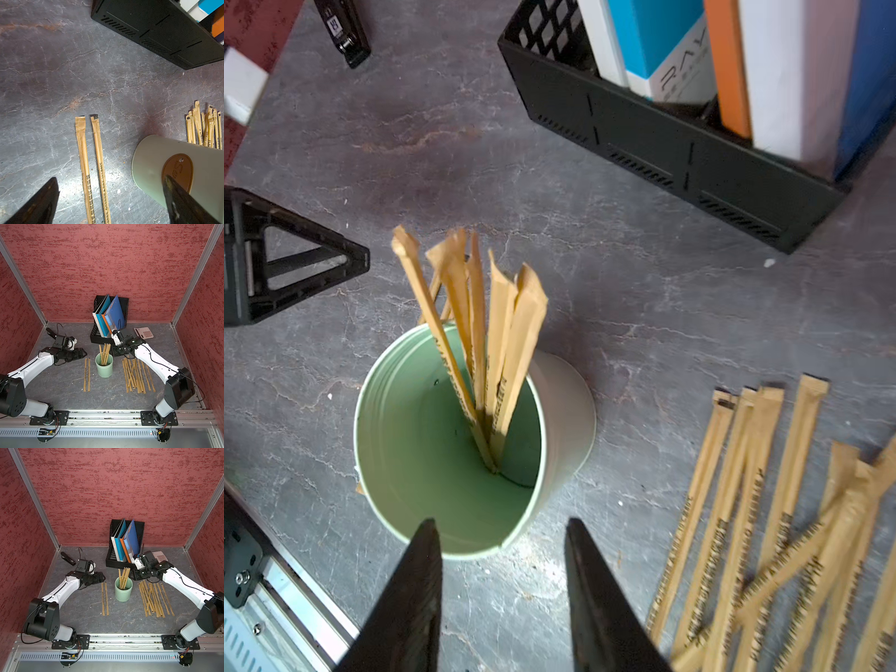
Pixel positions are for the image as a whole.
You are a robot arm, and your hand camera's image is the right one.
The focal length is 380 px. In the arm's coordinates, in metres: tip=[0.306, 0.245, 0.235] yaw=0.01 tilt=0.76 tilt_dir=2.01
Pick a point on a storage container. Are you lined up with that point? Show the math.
Storage container: pixel (404, 429)
Spot straight below the gripper: (612, 459)
Gap right in the picture ≈ -0.109 m
Gap up in the picture ≈ 0.023 m
Picture right, in the arm's axes = (cos(yaw), sin(yaw)) = (cos(0.01), sin(0.01)) = (1.000, 0.010)
Picture up, in the arm's axes = (-sin(yaw), cos(yaw)) = (-0.010, 1.000)
Move = gap right × picture right + gap up × picture up = -0.109 × (1.000, 0.010) + 0.023 × (-0.010, 1.000) = (-0.109, 0.022) m
Goal = tip + move = (0.306, 0.245) + (-0.109, 0.022) = (0.197, 0.267) m
Distance to move = √((-0.109)² + 0.022²) = 0.111 m
Lined up (within 0.02 m)? 0.111 ≥ 0.02, so no
